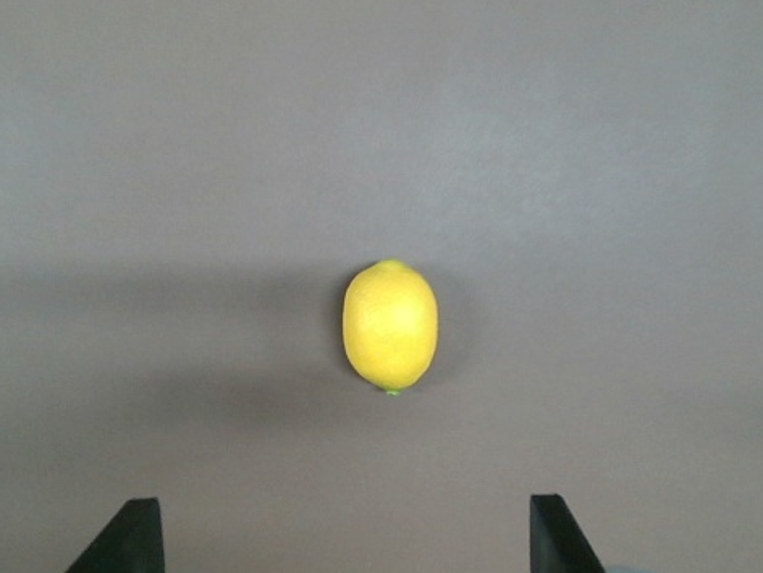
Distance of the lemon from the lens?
The camera is 14.7 in from the lemon.
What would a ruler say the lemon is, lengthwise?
around 3.3 in
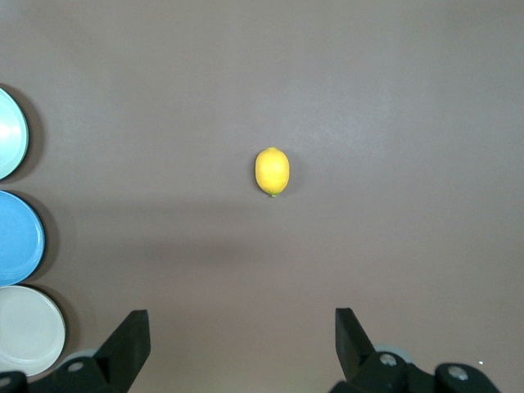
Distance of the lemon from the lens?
The camera is 22.1 in from the lemon.
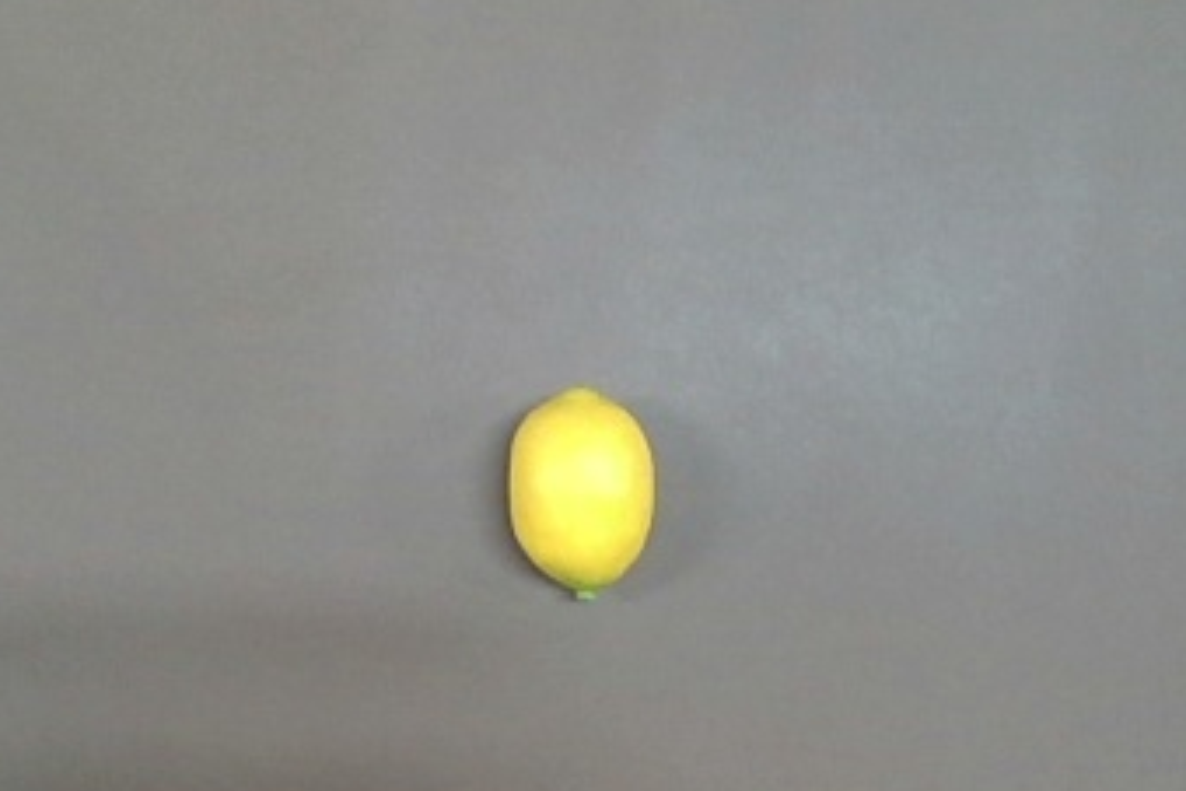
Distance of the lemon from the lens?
The camera is 22.3 in from the lemon.
